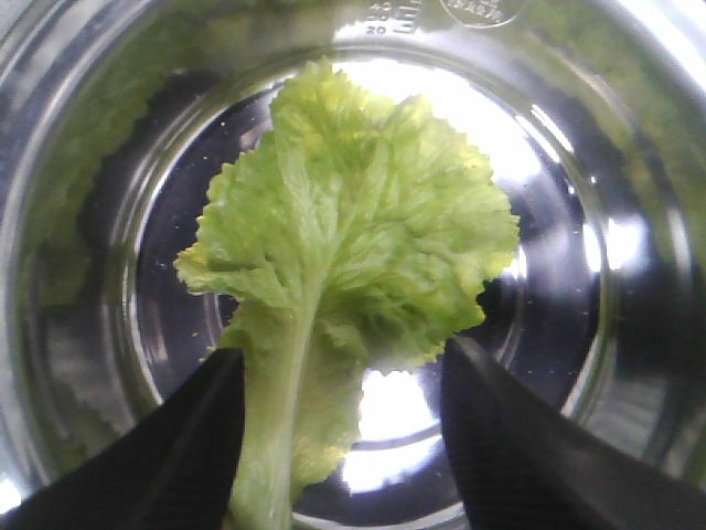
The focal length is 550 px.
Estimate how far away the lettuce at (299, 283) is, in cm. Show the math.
True span ≈ 9.5 cm
Edges: (208, 198), (391, 369)
Span in the image = √((391 - 208)² + (369 - 198)²) = 250 px
Depth = focal length × true span / span in the image = 550 × 9.5 / 250 = 20.9 cm
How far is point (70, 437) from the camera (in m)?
0.144
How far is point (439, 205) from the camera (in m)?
0.206
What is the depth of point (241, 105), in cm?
22.4
